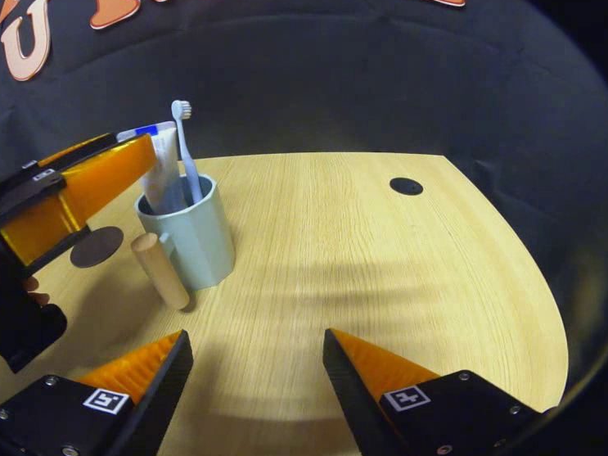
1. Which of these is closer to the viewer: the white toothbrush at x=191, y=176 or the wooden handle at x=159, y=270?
wooden handle
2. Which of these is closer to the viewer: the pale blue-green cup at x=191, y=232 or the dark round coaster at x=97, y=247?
pale blue-green cup
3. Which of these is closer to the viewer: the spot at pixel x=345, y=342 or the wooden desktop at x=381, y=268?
spot at pixel x=345, y=342
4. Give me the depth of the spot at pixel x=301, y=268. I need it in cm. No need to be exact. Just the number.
26
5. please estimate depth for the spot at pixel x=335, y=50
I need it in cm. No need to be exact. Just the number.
32
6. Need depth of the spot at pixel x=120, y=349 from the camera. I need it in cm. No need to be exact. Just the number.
17
